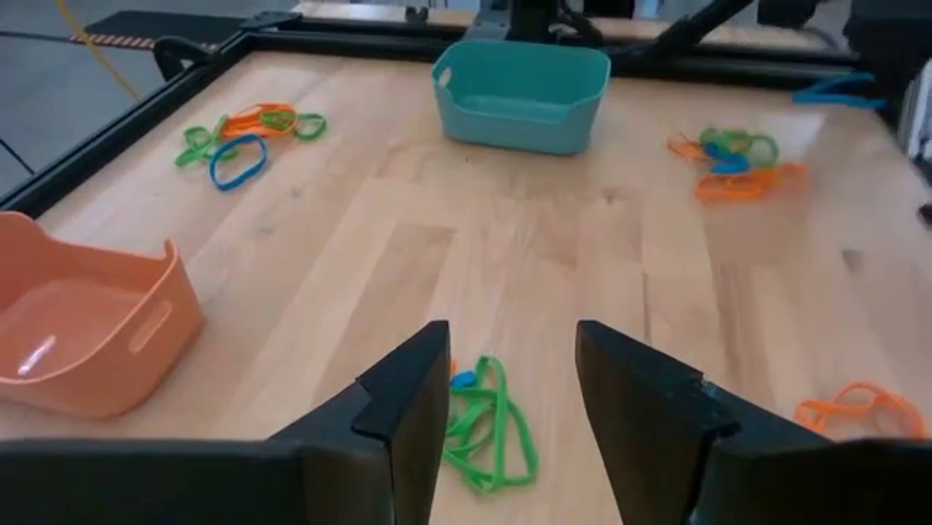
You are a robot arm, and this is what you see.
[request] From the wrist camera view, how far is the teal basket at x=519, y=89 from the fingertips?
[reply] 16.5 inches
[request] my fingertips and the orange basket at x=102, y=320, less than 7.3 inches apart?
[reply] no
